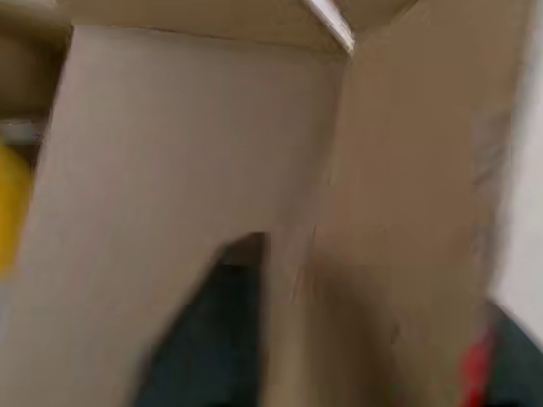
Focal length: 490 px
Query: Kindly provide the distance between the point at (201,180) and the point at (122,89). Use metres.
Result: 0.034 metres
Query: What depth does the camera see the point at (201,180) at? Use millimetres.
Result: 115 millimetres
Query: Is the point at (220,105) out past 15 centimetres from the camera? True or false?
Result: false
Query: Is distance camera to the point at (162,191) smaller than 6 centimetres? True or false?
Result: false
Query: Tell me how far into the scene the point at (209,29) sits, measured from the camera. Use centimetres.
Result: 11.5 centimetres
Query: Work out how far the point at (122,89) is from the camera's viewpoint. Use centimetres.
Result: 12.7 centimetres
